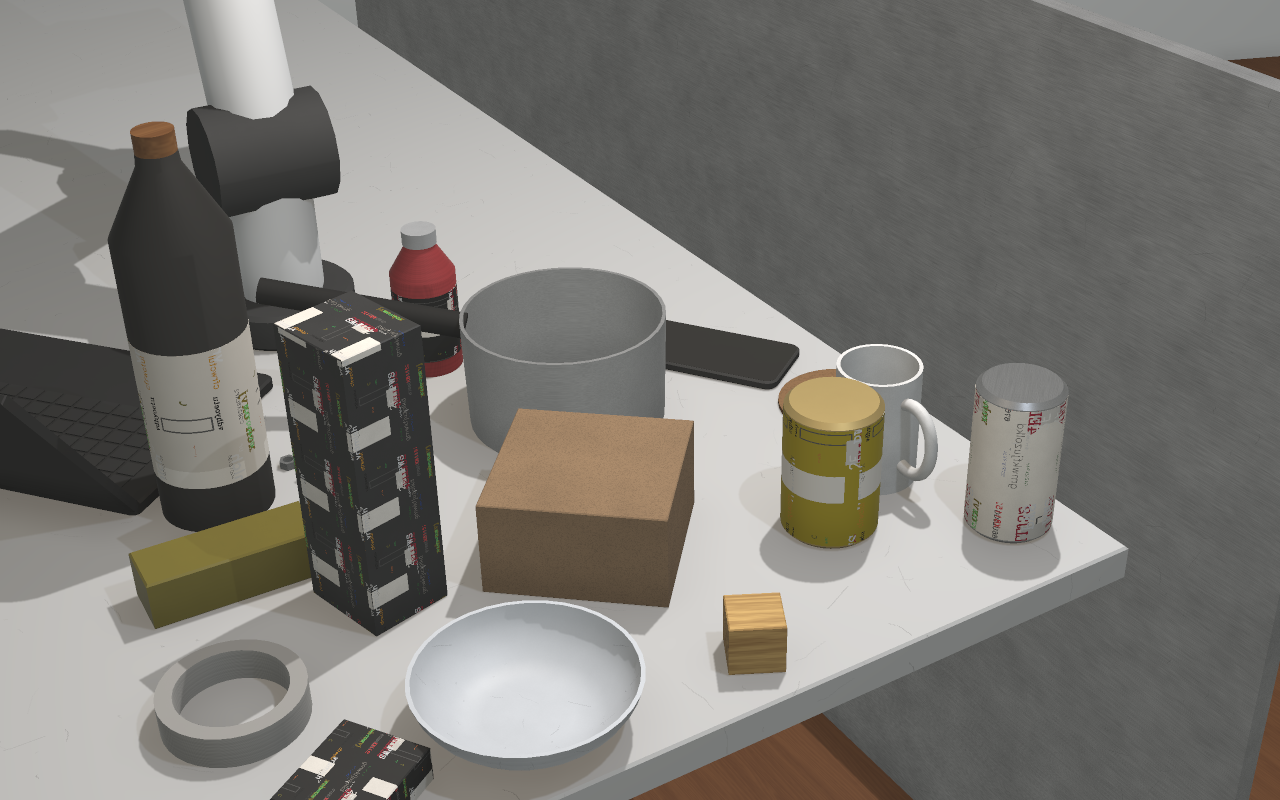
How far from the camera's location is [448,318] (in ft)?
4.537

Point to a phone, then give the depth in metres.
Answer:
[727, 355], 1.494 metres

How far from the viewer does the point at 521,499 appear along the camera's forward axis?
1.186 meters

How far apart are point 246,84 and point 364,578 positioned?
51.3 centimetres

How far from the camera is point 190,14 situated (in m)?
1.448

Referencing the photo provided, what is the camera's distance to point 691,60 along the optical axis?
6.349ft

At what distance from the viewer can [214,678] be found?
1.136m

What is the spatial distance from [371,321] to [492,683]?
0.254 metres

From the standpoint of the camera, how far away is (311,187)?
4.889 ft

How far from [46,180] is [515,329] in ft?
2.358

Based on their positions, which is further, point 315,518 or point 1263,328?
point 1263,328

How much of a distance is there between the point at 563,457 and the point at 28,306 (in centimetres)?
67.3

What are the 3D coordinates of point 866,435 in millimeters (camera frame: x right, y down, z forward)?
(162, 25, 1207)

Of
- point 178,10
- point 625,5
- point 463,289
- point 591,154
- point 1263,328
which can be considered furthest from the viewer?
point 178,10

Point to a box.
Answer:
(587, 507)

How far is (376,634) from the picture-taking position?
117.6cm

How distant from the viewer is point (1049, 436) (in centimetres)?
120.9

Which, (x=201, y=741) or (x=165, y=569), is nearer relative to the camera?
(x=201, y=741)

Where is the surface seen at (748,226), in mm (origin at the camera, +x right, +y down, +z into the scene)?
(124, -199, 1931)
